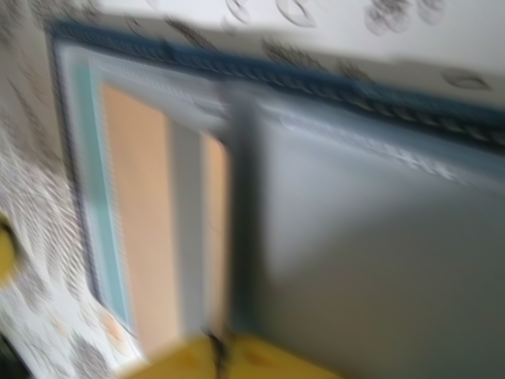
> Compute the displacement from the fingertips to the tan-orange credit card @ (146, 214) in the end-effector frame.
18mm to the left; 19mm up; 29mm forward
